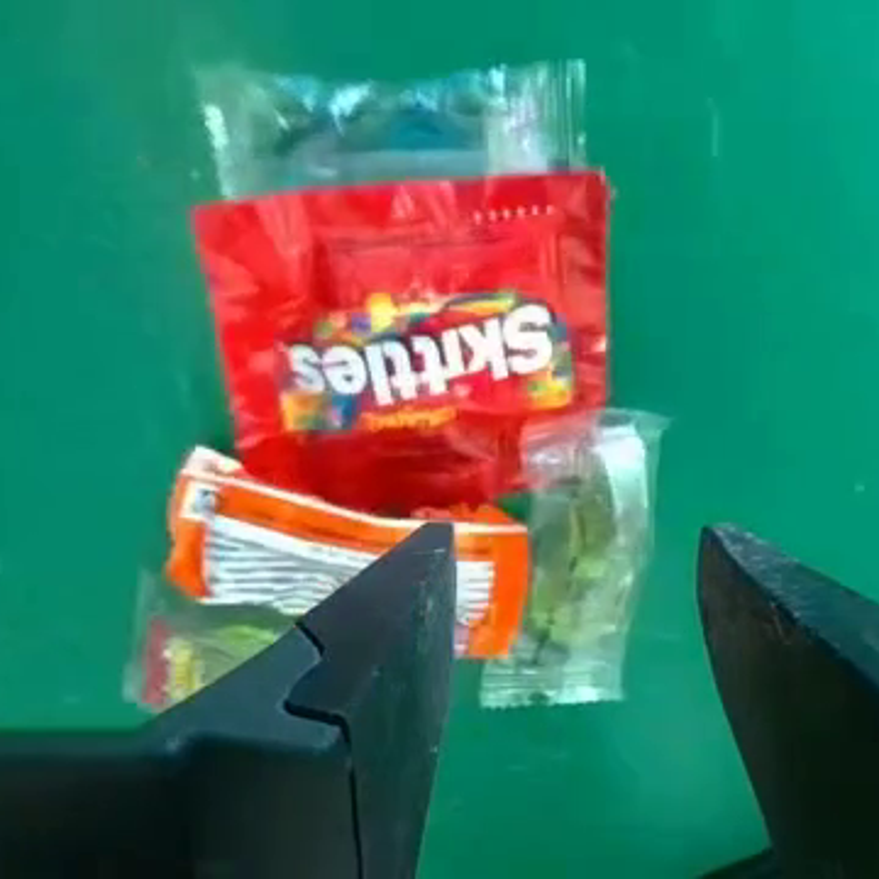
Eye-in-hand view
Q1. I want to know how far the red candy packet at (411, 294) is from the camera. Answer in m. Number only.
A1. 0.162

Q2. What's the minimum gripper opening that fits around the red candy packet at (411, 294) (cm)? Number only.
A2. 8.1

